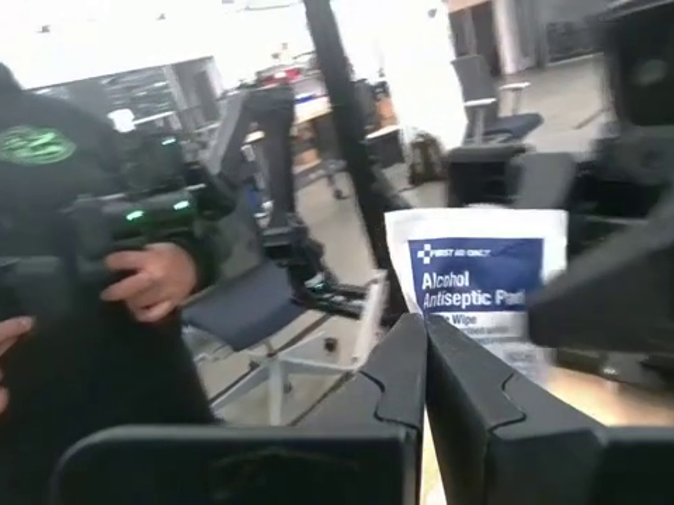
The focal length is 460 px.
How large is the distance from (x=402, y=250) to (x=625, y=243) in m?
0.057

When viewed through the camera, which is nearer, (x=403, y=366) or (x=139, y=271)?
(x=403, y=366)

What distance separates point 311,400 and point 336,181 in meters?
3.121

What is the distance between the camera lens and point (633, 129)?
15.9 cm

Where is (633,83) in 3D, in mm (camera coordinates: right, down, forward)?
(107, -61, 153)

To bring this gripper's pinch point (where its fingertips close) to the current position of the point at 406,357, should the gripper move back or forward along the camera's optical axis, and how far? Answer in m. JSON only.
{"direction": "back", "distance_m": 0.028}

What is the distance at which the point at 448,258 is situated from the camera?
0.364 feet

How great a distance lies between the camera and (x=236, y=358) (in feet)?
7.345

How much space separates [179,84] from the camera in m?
3.876

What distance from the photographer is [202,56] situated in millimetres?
4007

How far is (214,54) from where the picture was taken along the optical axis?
160.30 inches

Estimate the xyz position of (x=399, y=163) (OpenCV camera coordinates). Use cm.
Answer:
(54.2, -76.2, 386.3)

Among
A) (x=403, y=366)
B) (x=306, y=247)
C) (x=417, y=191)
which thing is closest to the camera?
(x=403, y=366)

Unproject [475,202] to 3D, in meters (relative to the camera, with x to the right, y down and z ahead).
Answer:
(0.066, -0.024, 0.211)

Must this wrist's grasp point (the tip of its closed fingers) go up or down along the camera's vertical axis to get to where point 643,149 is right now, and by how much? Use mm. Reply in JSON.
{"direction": "up", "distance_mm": 56}

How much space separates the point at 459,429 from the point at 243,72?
14.878 feet

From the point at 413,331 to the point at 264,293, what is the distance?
68.08 inches

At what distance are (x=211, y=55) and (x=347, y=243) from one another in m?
2.178

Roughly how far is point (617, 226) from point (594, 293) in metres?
0.063

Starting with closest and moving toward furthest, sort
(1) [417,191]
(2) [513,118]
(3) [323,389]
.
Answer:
(3) [323,389]
(2) [513,118]
(1) [417,191]

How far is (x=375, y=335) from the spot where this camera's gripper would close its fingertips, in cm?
57.6

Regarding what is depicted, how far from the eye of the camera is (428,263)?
0.111m

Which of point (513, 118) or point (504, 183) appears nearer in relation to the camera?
point (504, 183)

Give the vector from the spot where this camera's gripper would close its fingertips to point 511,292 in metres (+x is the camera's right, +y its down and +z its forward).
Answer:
(0.023, -0.009, 0.002)

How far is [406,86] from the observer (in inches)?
144.36

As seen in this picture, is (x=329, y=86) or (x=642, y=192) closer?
(x=642, y=192)

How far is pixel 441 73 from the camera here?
11.856 feet
